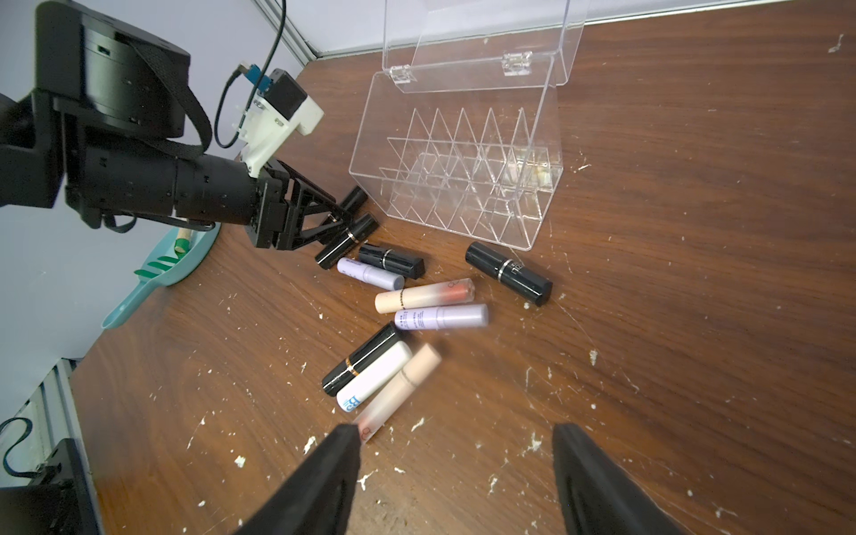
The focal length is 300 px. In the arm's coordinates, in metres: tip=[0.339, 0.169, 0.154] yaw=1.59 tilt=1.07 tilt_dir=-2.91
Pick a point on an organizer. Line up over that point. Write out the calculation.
Organizer: pixel (506, 58)
Going straight down, the gripper lands at: (516, 455)
Offset right in the image ≈ 0.042 m (measured parallel to the ground, though from here the point appears left of the landing spot)
Offset up in the image ≈ 0.236 m
Image right, in the arm's axes = (cos(yaw), sin(yaw)) = (cos(1.59), sin(1.59)) = (-0.019, 1.000)
Image up, in the arm's axes = (-sin(yaw), cos(yaw)) = (-1.000, -0.019)
Move = offset right × image right + offset up × image up = 0.042 × (-0.019, 1.000) + 0.236 × (-1.000, -0.019) = (-0.237, 0.038) m
New position = tip + move = (0.339, 0.169) + (-0.237, 0.038) = (0.102, 0.207) m
Length of the move = √((-0.237)² + 0.038²) = 0.240 m
Lined up to begin with (within 0.02 m)? 0.240 ≥ 0.02, so no
